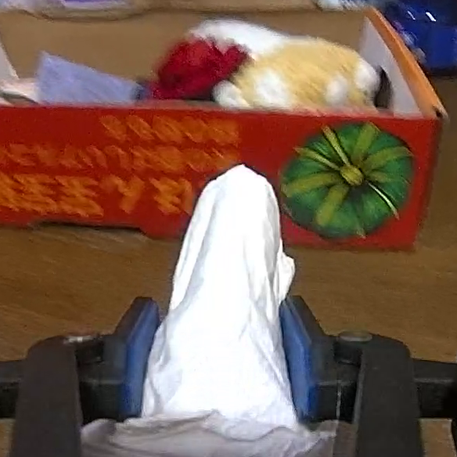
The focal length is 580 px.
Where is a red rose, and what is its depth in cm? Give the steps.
Location: (192, 70)
Edges: (157, 69), (237, 69)
Apparent span = 237 − 157 = 80 px
Physical span ≈ 4.3 cm
Depth = focal length × physical span ÷ apparent span = 580 × 4.3 ÷ 80 = 31.2 cm
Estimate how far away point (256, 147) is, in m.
0.246
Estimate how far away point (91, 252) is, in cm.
26.9
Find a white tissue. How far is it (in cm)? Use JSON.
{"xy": [218, 408], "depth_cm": 10.0}
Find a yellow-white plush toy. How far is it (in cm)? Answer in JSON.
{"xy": [288, 73], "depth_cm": 27.2}
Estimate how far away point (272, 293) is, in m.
0.130
